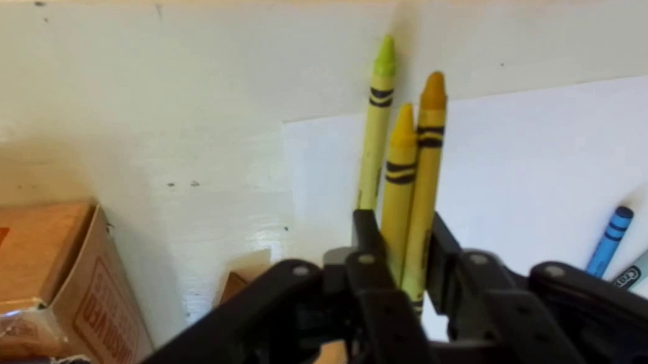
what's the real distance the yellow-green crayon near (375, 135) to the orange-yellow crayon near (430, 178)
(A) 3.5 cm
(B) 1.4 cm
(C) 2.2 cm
(A)
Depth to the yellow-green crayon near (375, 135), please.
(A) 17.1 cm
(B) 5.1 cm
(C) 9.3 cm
(A)
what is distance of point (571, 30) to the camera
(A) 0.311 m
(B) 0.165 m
(B)
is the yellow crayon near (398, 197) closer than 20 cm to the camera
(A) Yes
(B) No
(A)
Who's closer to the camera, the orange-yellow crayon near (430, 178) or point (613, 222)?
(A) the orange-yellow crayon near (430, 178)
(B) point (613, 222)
(A)
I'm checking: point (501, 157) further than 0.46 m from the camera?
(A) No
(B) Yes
(A)
